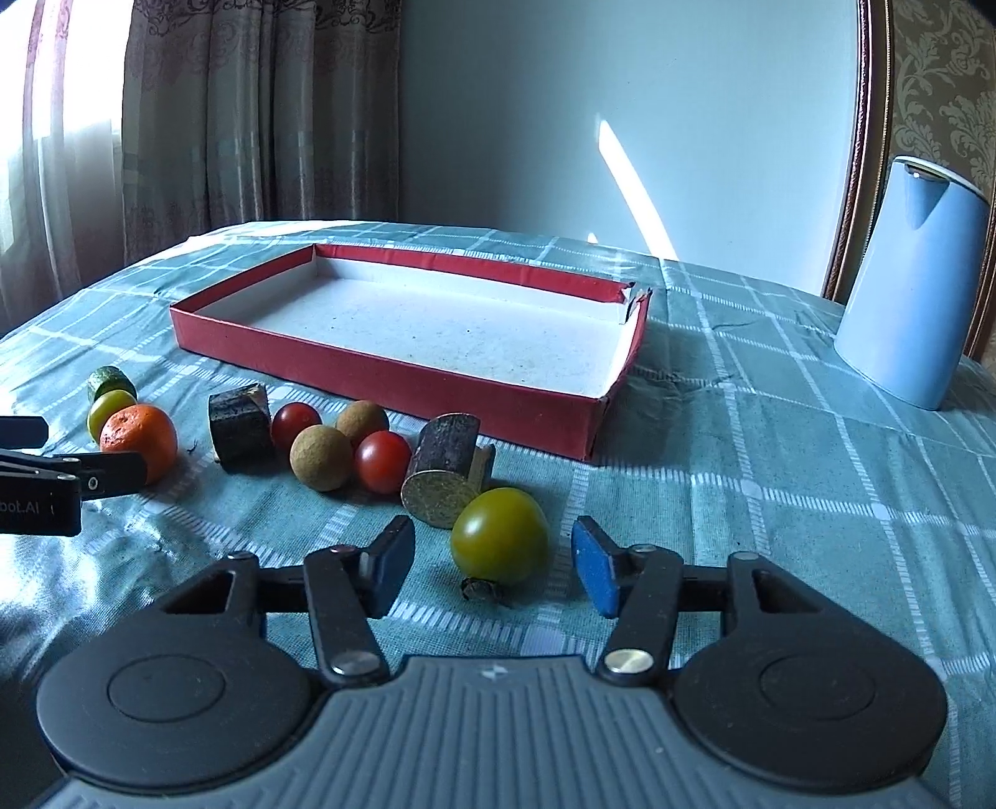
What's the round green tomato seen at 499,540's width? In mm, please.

Just about 33 millimeters.

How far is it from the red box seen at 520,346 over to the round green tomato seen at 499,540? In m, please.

That's roughly 0.19 meters.

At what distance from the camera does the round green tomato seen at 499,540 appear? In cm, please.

Depth: 15 centimeters.

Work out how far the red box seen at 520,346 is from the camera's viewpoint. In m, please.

It's roughly 0.32 meters from the lens.

